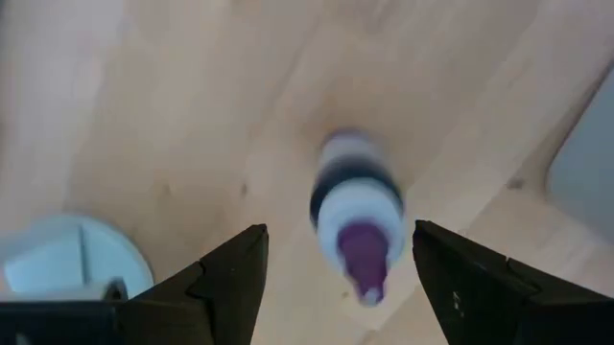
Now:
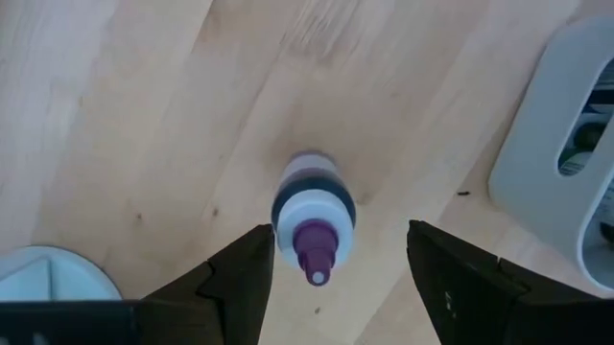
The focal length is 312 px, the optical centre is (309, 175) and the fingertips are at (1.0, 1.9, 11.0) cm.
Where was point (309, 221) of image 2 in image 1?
[354, 220]
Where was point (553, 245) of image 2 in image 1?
out of view
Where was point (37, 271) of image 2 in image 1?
[69, 239]
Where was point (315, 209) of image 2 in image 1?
[359, 205]
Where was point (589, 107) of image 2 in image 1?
out of view
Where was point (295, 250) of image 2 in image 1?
[343, 255]
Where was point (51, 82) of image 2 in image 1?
[70, 50]
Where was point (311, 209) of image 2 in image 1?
[355, 205]
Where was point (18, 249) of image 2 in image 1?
[52, 216]
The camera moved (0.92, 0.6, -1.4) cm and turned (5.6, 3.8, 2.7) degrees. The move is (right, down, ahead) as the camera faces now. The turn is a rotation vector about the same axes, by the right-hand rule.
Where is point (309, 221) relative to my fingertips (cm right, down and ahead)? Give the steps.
Same point in image 1: (354, 220)
Lens distortion: small
Without the rotation = (354, 220) rotated by (-5.6, -3.8, -2.7) degrees = (336, 249)
Parallax in y = 249 − 221 = 28 px
Pixels from centre = 249 − 175 = 74 px
Depth = (focal length × move down − pixels from centre × move ahead) ÷ parallax = (312 × 0.6 − 74 × (-1.4)) ÷ 28 = (187.2 − (-103.6)) ÷ 28 = 290.8 ÷ 28 = 10.4 cm
Right of the camera = (x − centre x) × depth ÷ focal length = (309 − 309) × 10.4 ÷ 312 = 0.0 cm
Down from the camera = (y − centre y) × depth ÷ focal length = (221 − 175) × 10.4 ÷ 312 = 1.5 cm
Offset = (right, down, depth) − fingertips = (0.0, 1.5, 10.4) − (1.0, 1.9, 11.0) = (-1.0, -0.4, -0.6) cm
Between the fingers? yes
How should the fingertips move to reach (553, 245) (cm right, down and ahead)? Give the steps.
Same point in image 1: out of view, so can't triangulate
Depth ≈ 13.6 cm
Right of the camera ≈ 10.8 cm
Down from the camera ≈ 3.1 cm
Offset = (right, down, depth) − fingertips = (10.8, 3.1, 13.6) − (1.0, 1.9, 11.0) = (9.8, 1.2, 2.6) cm
Between the fingers? no
